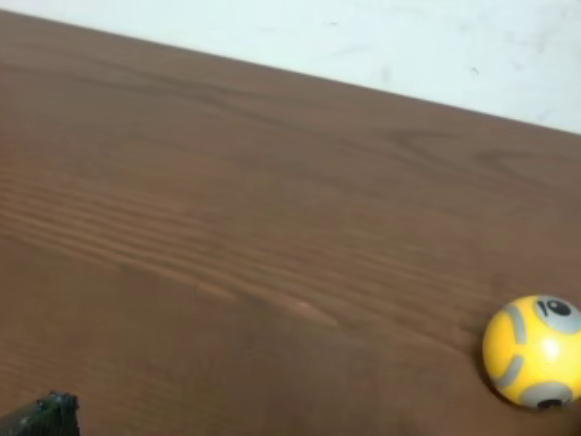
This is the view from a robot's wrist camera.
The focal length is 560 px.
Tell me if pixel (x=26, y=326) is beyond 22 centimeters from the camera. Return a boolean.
true

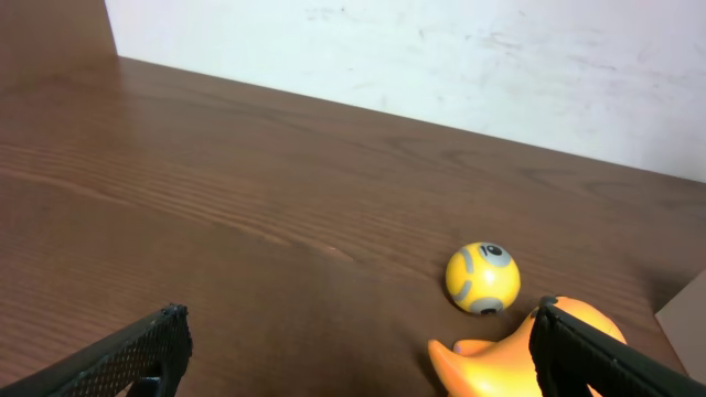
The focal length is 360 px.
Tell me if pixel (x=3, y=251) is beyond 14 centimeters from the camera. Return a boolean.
true

